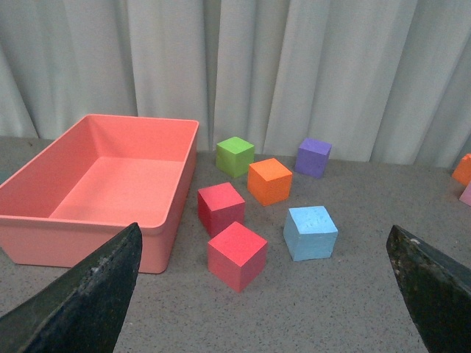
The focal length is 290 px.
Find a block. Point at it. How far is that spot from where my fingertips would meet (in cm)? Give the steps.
Where the fingertips would meet: at (264, 234), depth ≈ 10.2 cm
Block: at (238, 249), depth ≈ 39.0 cm
Forward = object depth − fingertip depth = 39.0 − 10.2 = 28.8 cm
Right of the fingertips ≈ -0.6 cm
Down from the fingertips ≈ 7.3 cm
Total distance = √(forward² + right² + down²) = √(28.8² + (-0.6)² + 7.3²) = 29.7 cm
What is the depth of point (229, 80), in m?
0.616
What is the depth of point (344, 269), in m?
0.445
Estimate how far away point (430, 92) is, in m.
0.622
